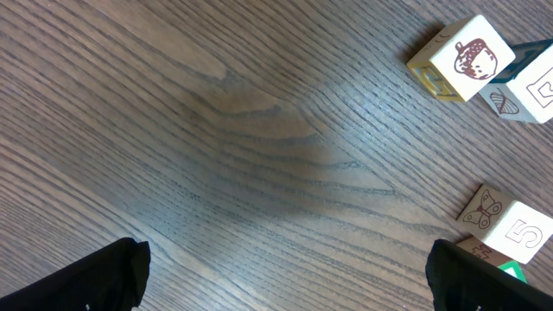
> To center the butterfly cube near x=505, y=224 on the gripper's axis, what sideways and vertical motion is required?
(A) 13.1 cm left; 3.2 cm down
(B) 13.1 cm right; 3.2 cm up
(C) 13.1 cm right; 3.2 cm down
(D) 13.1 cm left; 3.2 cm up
C
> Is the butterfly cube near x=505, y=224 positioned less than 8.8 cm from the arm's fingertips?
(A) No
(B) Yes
A
